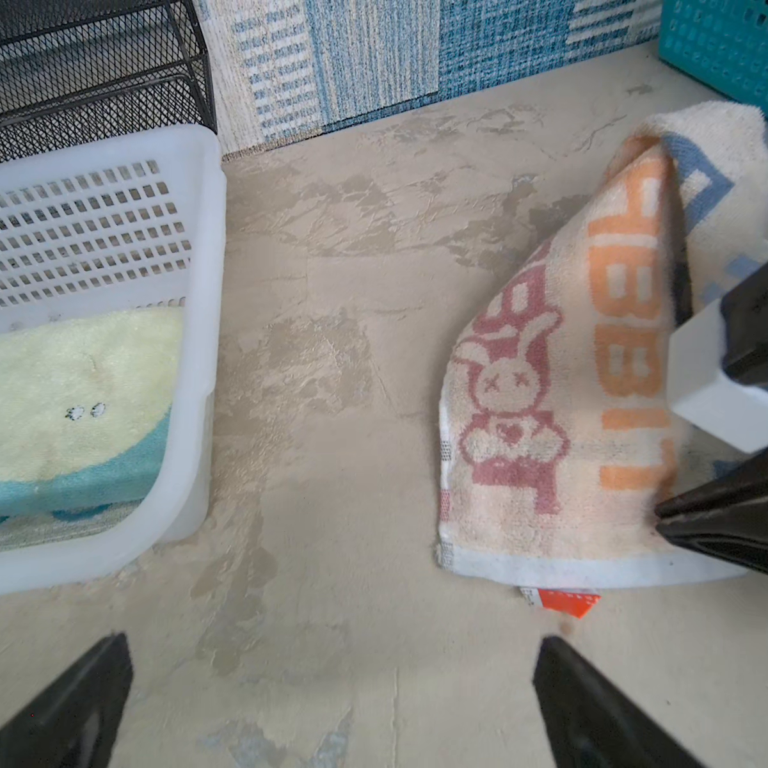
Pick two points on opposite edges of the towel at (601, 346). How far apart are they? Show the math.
Real size ≈ 21.8 cm
Edges: (581, 588), (619, 149)
Size in pixels = √((619 − 581)² + (588 − 149)²) = 441 px
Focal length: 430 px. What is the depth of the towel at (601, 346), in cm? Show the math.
Depth = focal length × real size ÷ size in pixels = 430 × 21.8 ÷ 441 = 21.3 cm
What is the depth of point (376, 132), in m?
0.433
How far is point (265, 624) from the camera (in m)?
0.223
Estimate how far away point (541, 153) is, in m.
0.376
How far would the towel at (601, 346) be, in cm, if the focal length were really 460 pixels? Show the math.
Depth = focal length × real size ÷ size in pixels = 460 × 21.8 ÷ 441 = 22.7 cm
